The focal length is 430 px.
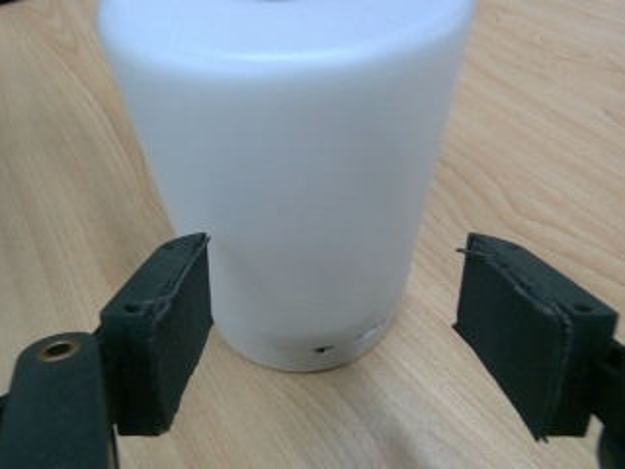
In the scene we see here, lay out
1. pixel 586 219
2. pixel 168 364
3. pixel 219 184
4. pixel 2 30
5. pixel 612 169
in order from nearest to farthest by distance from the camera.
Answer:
pixel 168 364 < pixel 219 184 < pixel 586 219 < pixel 612 169 < pixel 2 30

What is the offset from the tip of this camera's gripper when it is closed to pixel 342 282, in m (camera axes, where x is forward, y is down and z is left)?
(0.009, 0.007, -0.003)

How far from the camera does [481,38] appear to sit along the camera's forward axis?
0.32 m

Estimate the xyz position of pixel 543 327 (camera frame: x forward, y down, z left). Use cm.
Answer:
(7.2, 1.6, -3.9)

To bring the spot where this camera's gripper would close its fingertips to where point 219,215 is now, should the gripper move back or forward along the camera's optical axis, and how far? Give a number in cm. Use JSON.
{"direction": "back", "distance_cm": 1.7}

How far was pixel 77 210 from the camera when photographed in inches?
8.56

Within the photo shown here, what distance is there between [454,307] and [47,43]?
0.37m

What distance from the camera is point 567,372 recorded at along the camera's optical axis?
6.9 cm

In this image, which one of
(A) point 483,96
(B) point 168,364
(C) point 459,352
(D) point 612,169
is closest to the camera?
(B) point 168,364

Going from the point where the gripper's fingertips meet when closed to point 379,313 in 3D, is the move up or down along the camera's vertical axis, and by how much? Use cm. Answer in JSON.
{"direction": "down", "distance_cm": 2.1}

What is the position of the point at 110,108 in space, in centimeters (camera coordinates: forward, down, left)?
(27.6, -8.3, 13.4)

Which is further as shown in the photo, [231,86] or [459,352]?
[459,352]

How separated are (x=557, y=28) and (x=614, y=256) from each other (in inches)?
8.73

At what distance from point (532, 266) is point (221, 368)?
0.12 m

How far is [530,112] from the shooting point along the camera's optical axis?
0.26 meters

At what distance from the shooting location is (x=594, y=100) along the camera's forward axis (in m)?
0.26

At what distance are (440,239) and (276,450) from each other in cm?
11.5

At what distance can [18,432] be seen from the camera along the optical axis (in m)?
0.05

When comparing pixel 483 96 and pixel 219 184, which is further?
pixel 483 96

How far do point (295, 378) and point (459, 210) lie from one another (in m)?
0.11

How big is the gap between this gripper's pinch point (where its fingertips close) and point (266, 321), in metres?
0.04

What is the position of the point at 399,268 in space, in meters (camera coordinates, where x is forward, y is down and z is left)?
(0.138, 0.011, -0.028)

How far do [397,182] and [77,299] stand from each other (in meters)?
0.15

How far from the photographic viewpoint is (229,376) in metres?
0.16

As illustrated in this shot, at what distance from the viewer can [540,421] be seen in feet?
0.24

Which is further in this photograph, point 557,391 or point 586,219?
point 586,219

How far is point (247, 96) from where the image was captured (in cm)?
7.9
